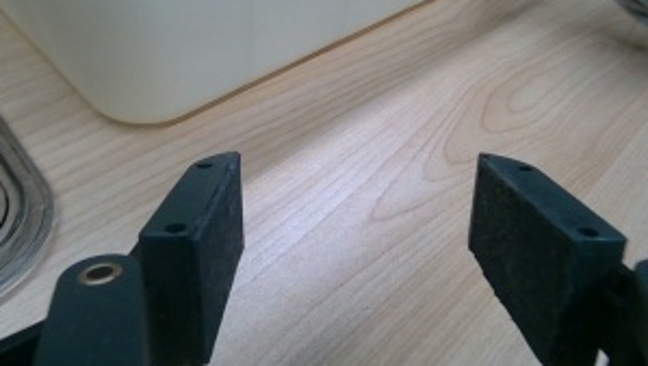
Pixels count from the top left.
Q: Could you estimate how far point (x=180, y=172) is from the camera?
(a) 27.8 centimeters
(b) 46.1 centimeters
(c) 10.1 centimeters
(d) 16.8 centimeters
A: d
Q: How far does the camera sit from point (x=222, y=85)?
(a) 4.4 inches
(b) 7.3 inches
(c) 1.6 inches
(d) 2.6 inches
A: b
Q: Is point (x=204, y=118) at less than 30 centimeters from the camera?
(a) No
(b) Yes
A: b
